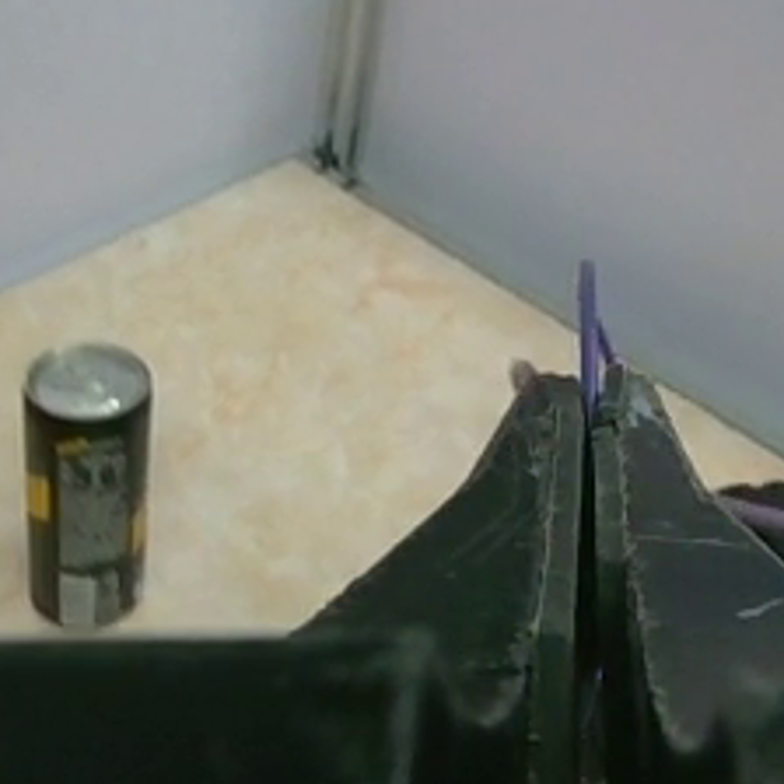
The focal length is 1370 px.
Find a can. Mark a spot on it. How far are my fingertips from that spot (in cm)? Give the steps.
Where the fingertips would meet: at (593, 409), depth ~ 14.9 cm
Can: at (89, 397), depth ~ 62.1 cm
Ahead = object depth - fingertip depth = 62.1 - 14.9 = 47.2 cm
Right of the fingertips ~ -22.7 cm
Down from the fingertips ~ 5.5 cm
Total distance = sqrt(ahead**2 + right**2 + down**2) = sqrt(47.2**2 + (-22.7)**2 + 5.5**2) = 52.7 cm
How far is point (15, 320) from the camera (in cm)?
86.6
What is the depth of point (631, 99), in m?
0.96
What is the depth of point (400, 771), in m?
0.04
